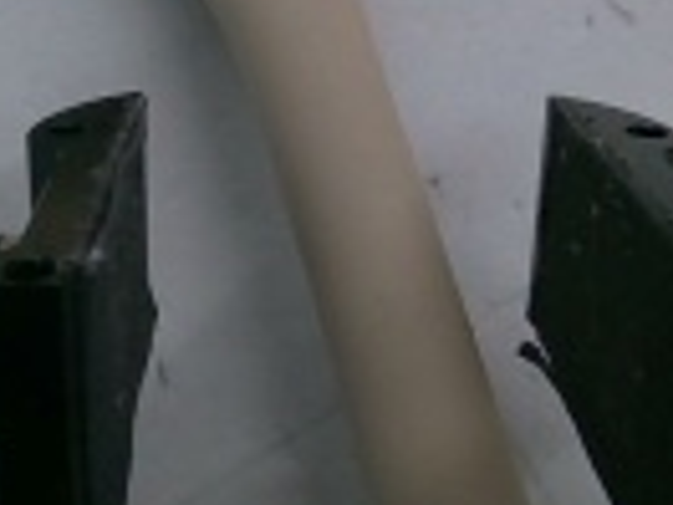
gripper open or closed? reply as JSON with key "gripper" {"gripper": "open"}
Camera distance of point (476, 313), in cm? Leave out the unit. 11.3
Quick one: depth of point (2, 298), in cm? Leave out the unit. 6.8
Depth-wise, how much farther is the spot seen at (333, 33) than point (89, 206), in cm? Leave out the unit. 2.2
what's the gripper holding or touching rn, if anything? nothing
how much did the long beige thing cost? Can't tell its price from a photo.
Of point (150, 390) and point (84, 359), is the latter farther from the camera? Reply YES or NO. NO.
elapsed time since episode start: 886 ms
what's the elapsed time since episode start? 886 ms
